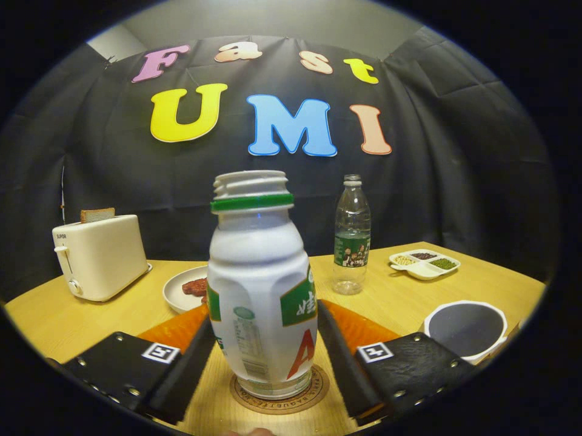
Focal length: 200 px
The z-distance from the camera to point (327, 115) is 71 cm.
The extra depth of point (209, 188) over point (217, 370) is 51 cm.
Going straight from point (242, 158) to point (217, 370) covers 67 cm.
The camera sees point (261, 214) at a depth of 9 cm.
